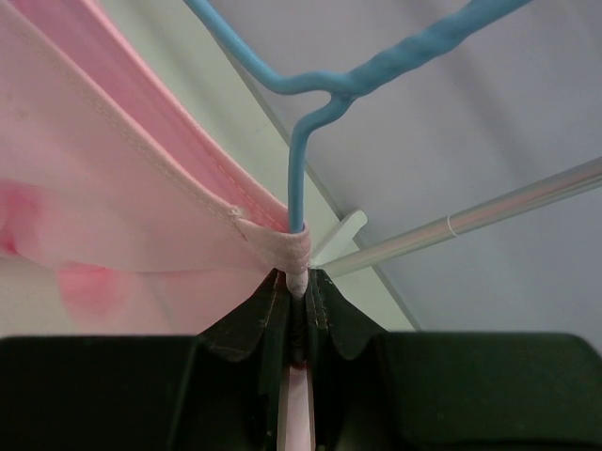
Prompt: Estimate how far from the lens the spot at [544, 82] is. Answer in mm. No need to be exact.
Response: 432 mm

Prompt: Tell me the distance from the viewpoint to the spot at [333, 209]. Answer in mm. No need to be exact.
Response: 660 mm

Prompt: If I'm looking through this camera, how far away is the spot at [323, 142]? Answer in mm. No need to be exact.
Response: 625 mm

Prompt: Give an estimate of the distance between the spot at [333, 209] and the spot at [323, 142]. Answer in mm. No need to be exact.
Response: 118 mm

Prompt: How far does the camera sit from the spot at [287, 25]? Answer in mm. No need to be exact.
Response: 545 mm

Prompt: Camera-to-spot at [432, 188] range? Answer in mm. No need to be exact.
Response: 576 mm

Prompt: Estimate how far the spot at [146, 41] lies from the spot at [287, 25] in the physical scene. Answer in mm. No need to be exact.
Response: 201 mm

